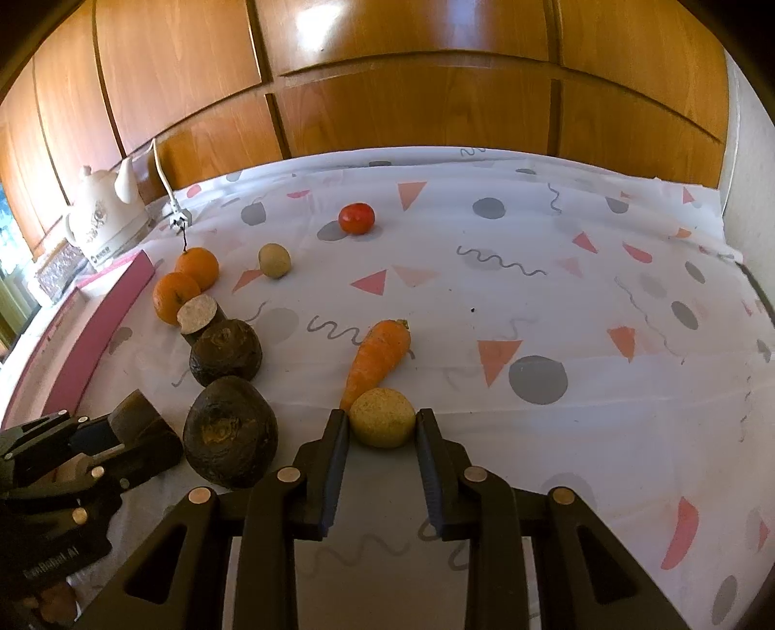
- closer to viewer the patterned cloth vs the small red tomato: patterned cloth
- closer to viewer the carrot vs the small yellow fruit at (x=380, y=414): small yellow fruit
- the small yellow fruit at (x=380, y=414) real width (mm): 26
